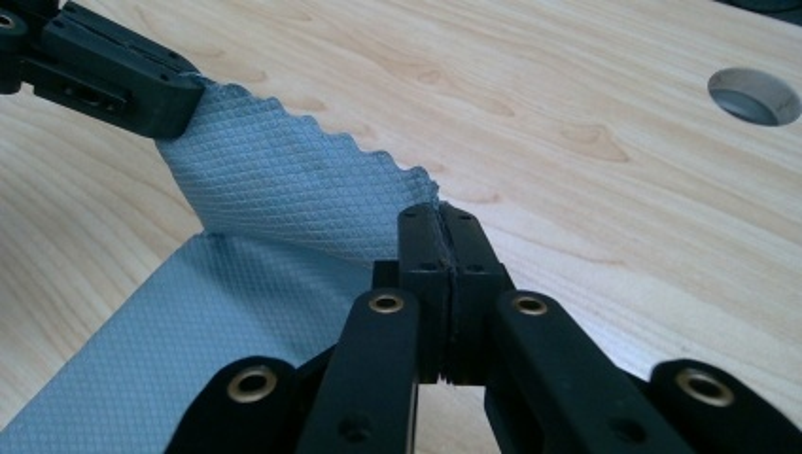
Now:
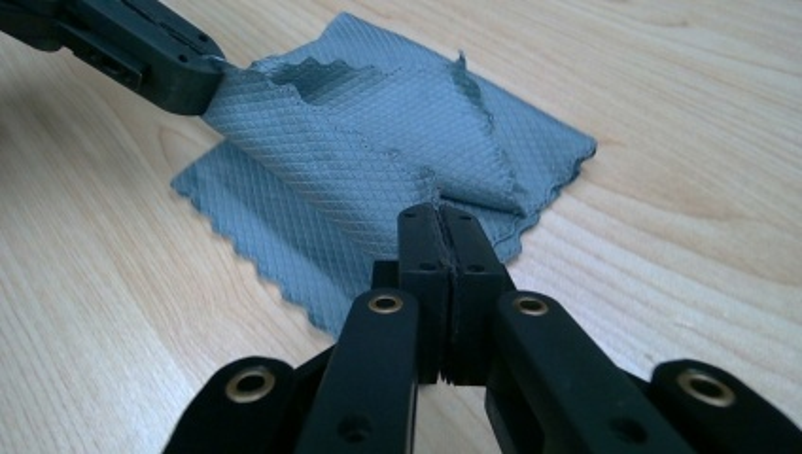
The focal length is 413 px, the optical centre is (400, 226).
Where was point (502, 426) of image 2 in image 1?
on the gripper
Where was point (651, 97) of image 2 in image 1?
hidden
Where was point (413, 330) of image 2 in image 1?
on the gripper
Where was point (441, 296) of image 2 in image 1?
on the gripper
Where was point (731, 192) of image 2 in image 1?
hidden
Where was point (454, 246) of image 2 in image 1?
on the gripper
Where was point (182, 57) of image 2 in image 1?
moved
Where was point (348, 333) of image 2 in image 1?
on the gripper
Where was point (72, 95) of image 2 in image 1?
out of view
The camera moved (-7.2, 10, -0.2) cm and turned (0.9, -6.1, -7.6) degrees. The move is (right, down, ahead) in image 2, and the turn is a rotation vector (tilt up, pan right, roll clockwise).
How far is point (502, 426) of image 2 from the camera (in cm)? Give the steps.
Same point in image 1: it moves with the camera, so can't triangulate
Depth ~ 7.0 cm
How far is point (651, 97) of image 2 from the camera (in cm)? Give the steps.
Same point in image 1: hidden, so can't triangulate
Depth ~ 18.2 cm
